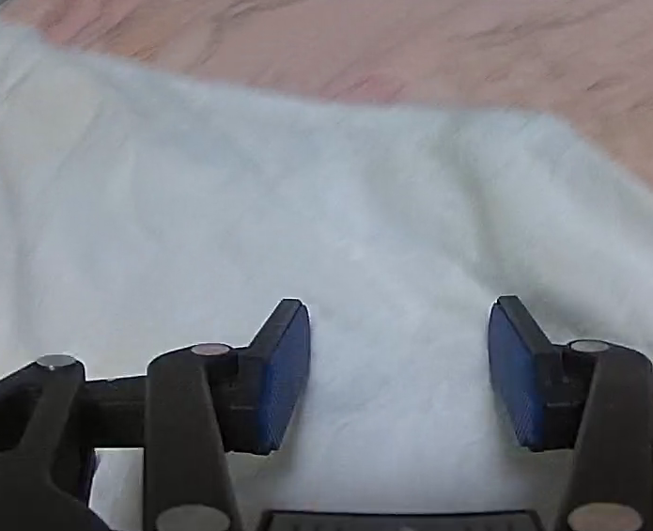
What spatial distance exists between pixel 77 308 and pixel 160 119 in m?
0.070

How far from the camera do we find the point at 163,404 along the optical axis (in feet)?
0.283

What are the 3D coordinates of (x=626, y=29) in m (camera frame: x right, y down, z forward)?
(0.107, -0.083, 0.224)

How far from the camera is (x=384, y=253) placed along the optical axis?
6.24 inches

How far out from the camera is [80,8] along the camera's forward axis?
1.114ft

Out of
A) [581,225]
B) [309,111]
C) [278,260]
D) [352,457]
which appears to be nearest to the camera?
[352,457]

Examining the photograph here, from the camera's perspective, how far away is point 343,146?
7.68 inches

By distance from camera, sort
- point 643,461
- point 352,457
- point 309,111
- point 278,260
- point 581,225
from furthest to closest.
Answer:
point 309,111 > point 278,260 > point 581,225 > point 352,457 > point 643,461

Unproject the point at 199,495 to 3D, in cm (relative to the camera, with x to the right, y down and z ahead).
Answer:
(-1.3, 2.4, 6.8)

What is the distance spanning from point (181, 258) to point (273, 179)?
0.034 metres

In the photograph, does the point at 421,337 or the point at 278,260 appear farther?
the point at 278,260

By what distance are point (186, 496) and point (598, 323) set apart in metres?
0.086

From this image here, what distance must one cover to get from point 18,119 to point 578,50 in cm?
20.1

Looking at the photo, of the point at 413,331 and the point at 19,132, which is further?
the point at 19,132

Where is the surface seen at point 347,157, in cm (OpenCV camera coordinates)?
(0.6, -3.0, 19.1)

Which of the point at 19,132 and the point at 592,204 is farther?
the point at 19,132

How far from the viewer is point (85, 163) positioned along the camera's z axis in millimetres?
211

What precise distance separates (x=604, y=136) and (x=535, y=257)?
0.067 metres

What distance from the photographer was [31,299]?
191mm

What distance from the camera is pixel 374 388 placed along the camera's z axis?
13.2 cm

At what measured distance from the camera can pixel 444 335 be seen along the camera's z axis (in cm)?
13.5

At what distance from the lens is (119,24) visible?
1.035ft

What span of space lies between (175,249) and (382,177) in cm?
5.9
